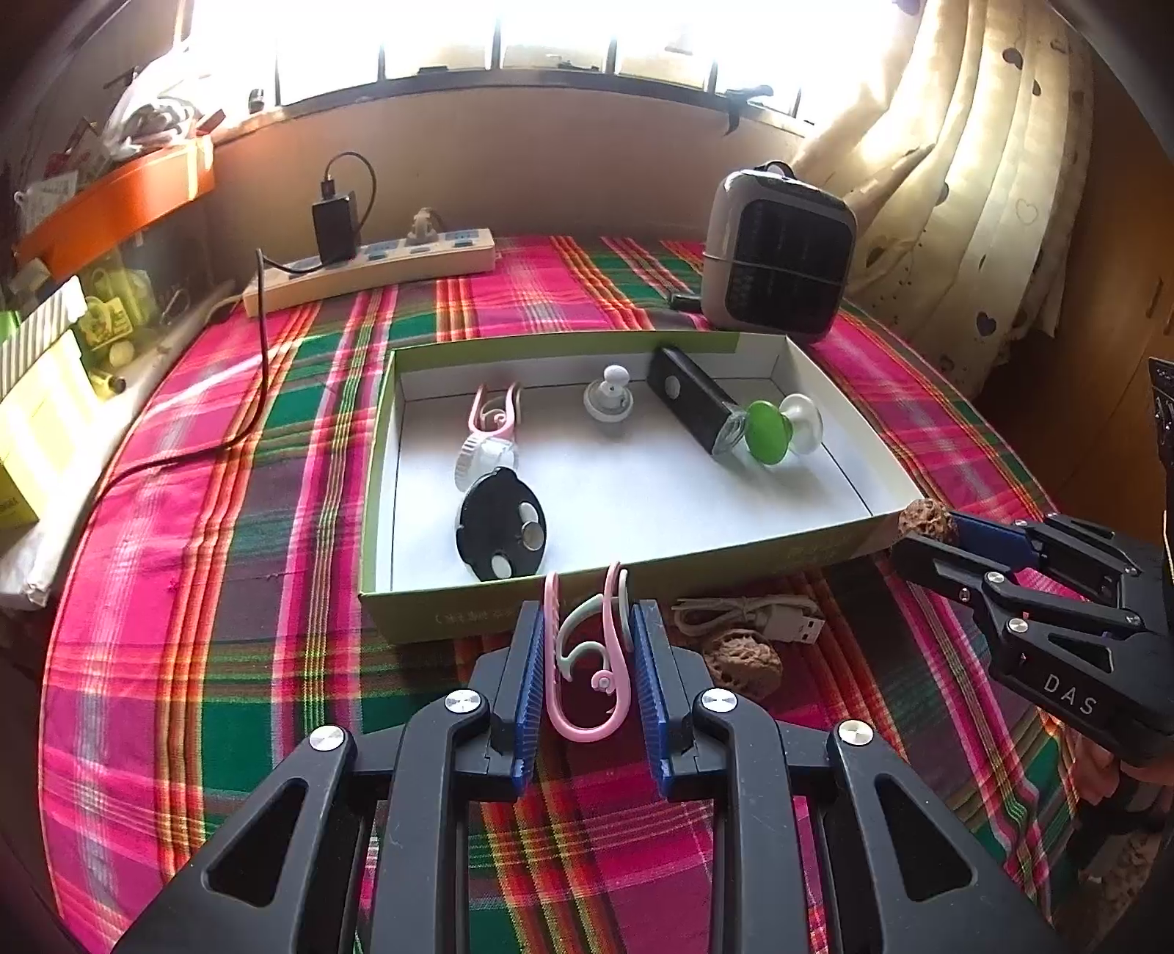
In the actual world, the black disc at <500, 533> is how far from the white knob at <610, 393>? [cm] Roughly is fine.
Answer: 10 cm
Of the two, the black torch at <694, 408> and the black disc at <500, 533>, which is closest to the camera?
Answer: The black disc
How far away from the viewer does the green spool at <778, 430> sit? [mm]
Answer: 209 mm
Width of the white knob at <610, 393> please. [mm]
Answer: 25 mm
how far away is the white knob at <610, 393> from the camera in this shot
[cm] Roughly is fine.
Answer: 22 cm
